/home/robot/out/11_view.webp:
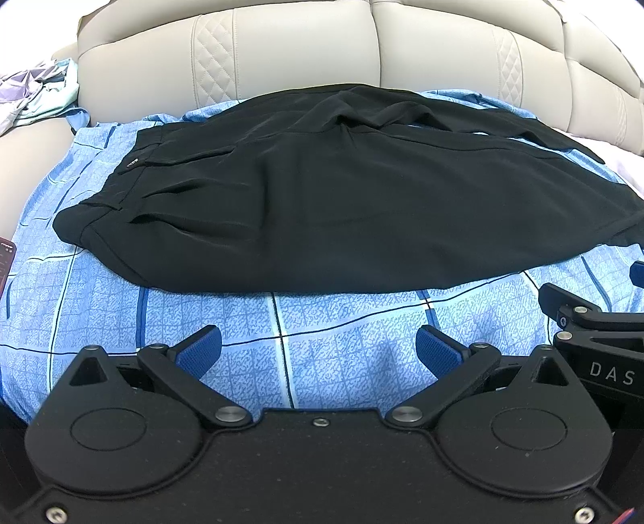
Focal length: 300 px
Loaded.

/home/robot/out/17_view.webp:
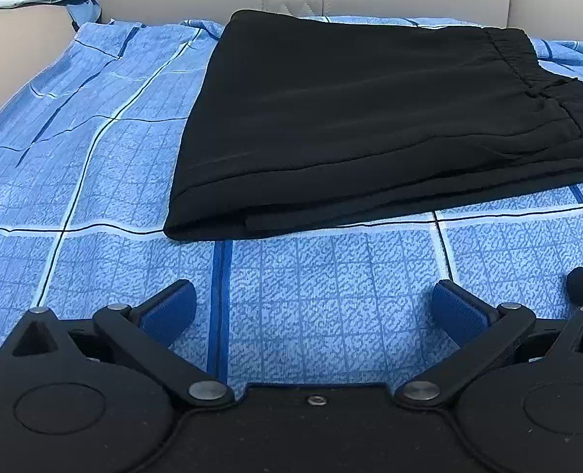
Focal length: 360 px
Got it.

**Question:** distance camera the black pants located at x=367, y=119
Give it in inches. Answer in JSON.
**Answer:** {"result_in": 7.9}

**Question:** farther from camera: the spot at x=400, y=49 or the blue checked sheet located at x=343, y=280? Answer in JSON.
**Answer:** {"result": "spot at x=400, y=49"}

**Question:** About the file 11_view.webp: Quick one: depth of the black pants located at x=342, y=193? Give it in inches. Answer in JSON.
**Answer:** {"result_in": 10.5}

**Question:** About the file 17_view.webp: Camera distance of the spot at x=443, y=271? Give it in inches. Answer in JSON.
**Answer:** {"result_in": 6.1}

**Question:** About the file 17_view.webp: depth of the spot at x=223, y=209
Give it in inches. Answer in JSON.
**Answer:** {"result_in": 6.1}

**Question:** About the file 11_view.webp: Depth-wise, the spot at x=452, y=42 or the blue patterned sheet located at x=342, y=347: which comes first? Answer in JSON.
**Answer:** {"result": "blue patterned sheet located at x=342, y=347"}

